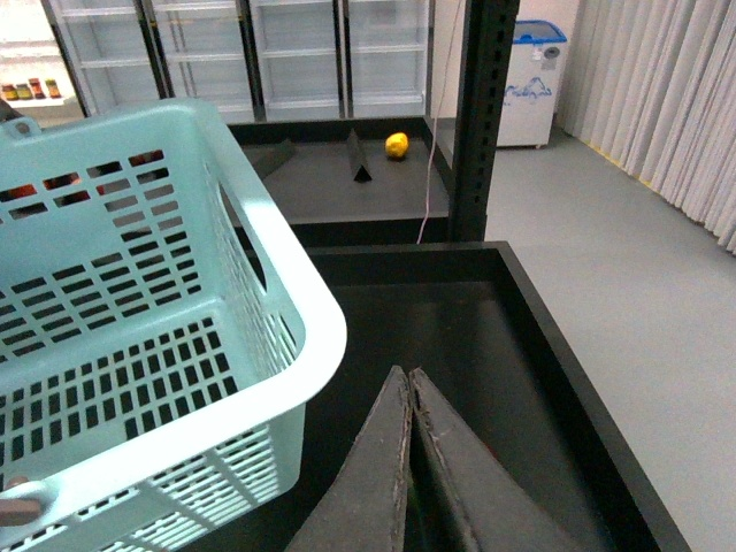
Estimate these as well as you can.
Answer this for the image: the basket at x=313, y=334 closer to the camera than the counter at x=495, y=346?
yes
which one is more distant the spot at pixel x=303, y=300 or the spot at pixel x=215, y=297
spot at pixel x=215, y=297
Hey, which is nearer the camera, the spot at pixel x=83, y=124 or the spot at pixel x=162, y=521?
spot at pixel x=162, y=521
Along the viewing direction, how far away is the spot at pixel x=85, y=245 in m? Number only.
0.372
